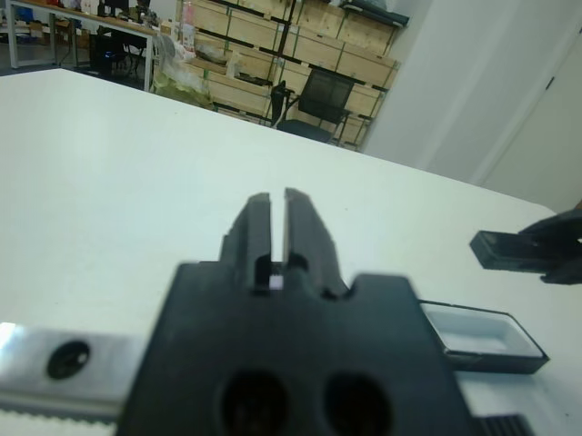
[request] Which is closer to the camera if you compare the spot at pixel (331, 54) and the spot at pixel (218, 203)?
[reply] Pretty sure it's the spot at pixel (218, 203).
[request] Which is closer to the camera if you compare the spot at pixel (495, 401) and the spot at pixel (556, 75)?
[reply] Pretty sure it's the spot at pixel (495, 401).
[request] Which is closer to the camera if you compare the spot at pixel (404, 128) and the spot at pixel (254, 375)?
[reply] Pretty sure it's the spot at pixel (254, 375).
